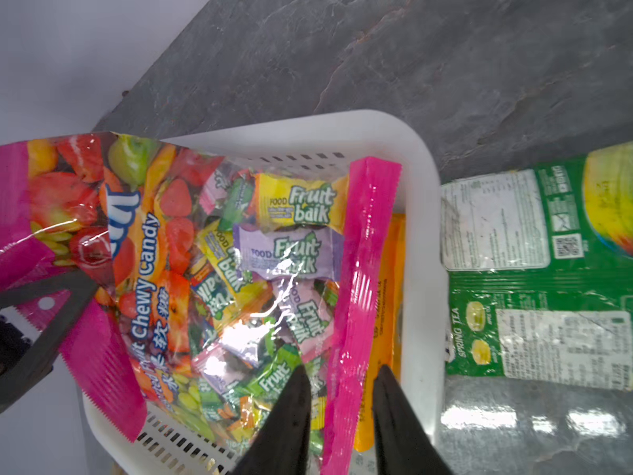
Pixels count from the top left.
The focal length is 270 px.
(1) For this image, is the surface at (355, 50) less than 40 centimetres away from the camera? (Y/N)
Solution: Y
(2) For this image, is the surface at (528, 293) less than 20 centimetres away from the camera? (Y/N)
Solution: Y
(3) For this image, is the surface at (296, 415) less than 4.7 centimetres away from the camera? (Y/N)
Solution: N
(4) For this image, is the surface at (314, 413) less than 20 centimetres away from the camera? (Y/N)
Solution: Y
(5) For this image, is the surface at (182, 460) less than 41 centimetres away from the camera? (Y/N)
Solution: Y
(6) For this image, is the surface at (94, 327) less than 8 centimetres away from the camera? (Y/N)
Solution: N
